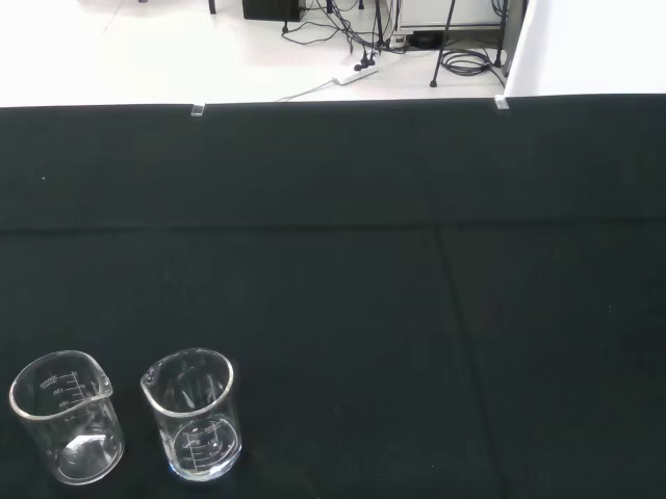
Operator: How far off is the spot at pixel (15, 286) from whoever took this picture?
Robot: 0.713 meters
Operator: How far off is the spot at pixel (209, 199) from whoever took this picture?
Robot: 0.843 meters
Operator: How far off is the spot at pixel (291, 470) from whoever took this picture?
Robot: 0.545 meters
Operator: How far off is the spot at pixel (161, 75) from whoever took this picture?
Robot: 2.725 meters
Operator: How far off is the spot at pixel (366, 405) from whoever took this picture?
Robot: 0.595 meters
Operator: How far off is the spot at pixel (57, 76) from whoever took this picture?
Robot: 2.690 meters
